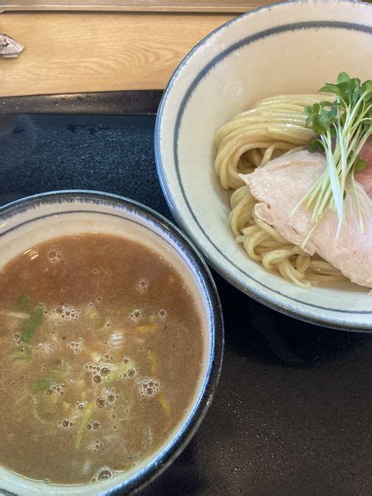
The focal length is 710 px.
open gripper how much for the chopped green onion near column 31, row 323?
0.7 cm
Let me know the length of the chopped green onion near column 31, row 323.
2.1 cm
Work out which of the noodle near column 252, row 153 and the chopped green onion near column 31, row 323 is closer to the camera.
[A] the chopped green onion
[B] the noodle
A
What is the distance between the noodle near column 252, row 153 and the chopped green onion near column 31, row 323, measured point to point?
[A] 142.8 cm
[B] 72.3 cm
[C] 18.6 cm
[D] 36.7 cm
C
